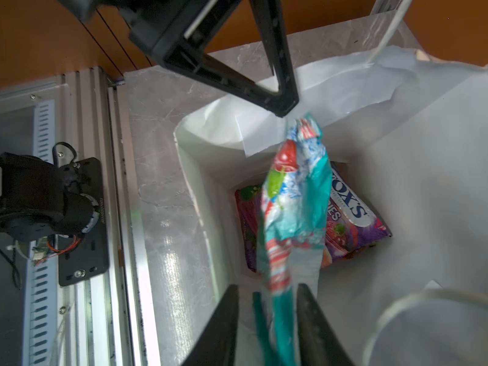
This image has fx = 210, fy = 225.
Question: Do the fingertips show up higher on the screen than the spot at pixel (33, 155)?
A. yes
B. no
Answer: B

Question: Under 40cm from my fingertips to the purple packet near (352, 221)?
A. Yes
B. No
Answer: A

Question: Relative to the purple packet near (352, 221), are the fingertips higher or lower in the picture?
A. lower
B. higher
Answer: A

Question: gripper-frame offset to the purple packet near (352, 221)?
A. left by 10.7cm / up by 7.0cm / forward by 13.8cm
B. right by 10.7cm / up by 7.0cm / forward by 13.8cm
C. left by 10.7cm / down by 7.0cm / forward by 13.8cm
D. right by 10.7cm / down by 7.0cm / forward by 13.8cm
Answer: D

